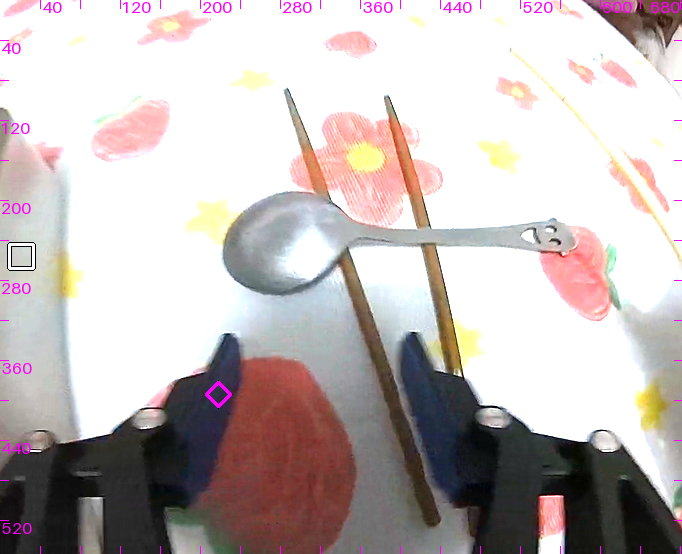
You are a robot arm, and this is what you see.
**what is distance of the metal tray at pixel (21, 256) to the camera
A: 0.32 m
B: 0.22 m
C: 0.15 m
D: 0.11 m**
D

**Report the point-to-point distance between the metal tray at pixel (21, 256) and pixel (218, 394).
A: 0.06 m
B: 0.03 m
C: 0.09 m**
C

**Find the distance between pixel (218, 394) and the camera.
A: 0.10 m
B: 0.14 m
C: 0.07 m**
A

